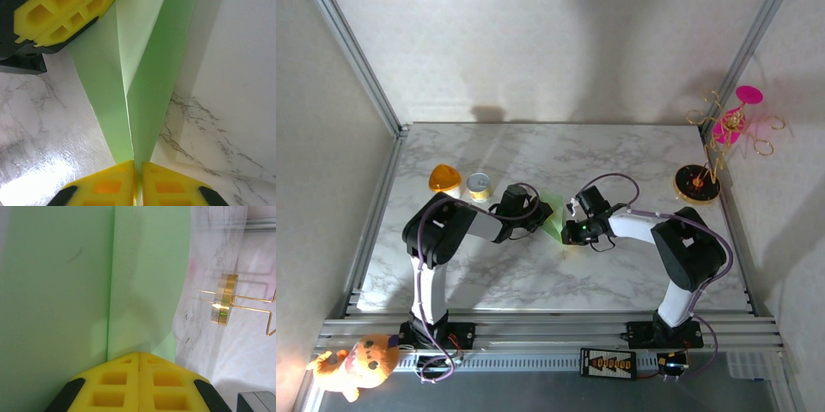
Q: hand lined up w/ the paper located at column 142, row 85 to within 3 cm? Return a boolean.
A: False
Q: Approach-axis distance from fingertips to the paper located at column 142, row 85, please.
A: 1.5 cm
